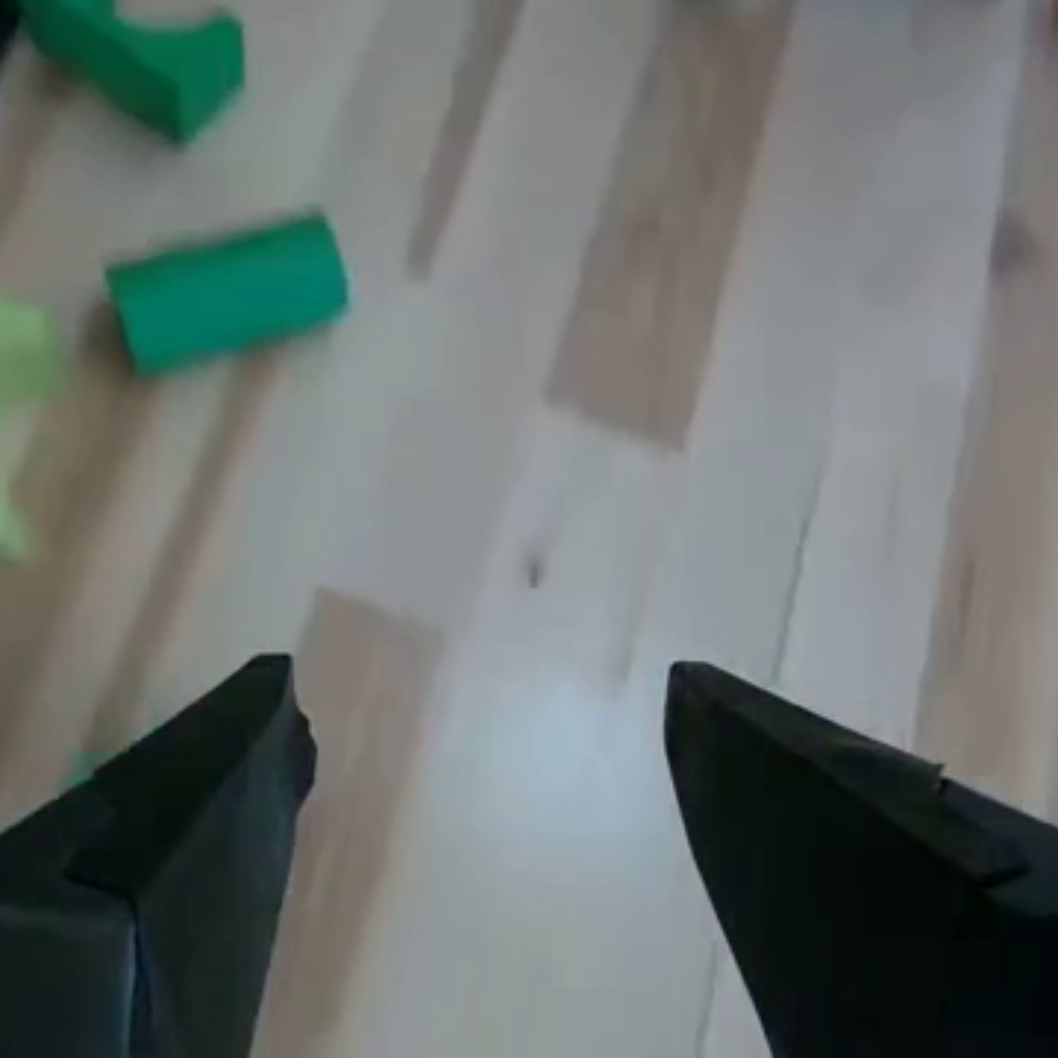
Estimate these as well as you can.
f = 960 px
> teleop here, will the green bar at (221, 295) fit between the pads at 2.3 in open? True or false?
true
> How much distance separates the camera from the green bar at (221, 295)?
about 24.9 cm
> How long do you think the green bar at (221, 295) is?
about 6.0 cm
